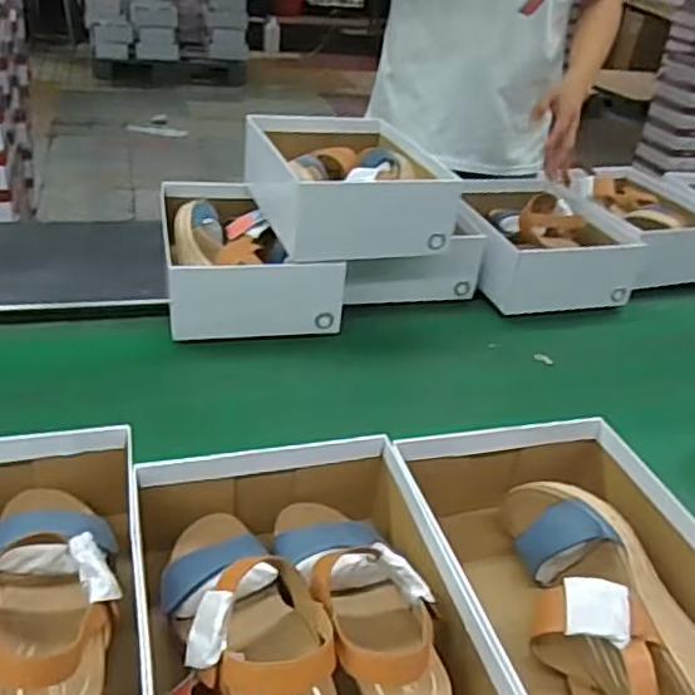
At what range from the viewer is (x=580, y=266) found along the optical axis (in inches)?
44.43

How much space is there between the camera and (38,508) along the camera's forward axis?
2.091 feet

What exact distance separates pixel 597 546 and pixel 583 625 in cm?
9.0

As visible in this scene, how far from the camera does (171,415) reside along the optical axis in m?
1.06

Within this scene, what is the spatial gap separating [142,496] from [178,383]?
1.517ft

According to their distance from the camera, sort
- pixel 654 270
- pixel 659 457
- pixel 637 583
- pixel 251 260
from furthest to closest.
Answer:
pixel 654 270, pixel 251 260, pixel 659 457, pixel 637 583

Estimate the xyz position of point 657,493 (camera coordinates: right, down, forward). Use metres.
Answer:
(0.287, 0.135, 0.654)

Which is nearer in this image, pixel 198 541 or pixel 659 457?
pixel 198 541

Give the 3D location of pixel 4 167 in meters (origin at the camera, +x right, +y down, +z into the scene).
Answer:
(-0.973, -0.511, 2.008)

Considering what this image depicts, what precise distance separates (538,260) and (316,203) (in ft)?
1.21

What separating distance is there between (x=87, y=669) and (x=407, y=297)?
0.76 m

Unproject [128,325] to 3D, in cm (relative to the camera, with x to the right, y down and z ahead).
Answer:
(-31.8, -3.2, 102.9)

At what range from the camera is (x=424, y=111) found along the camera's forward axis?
135.7 cm

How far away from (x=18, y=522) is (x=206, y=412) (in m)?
0.48

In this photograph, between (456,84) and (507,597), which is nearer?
(507,597)

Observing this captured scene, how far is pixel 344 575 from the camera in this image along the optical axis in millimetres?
603

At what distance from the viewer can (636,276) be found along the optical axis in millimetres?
1175

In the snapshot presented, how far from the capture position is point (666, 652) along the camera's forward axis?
550 millimetres

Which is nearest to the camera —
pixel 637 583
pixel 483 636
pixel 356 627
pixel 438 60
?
pixel 483 636

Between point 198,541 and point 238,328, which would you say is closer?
point 198,541

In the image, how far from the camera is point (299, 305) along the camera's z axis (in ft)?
3.21

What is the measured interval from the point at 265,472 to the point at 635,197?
3.700 feet

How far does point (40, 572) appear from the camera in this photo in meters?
0.59
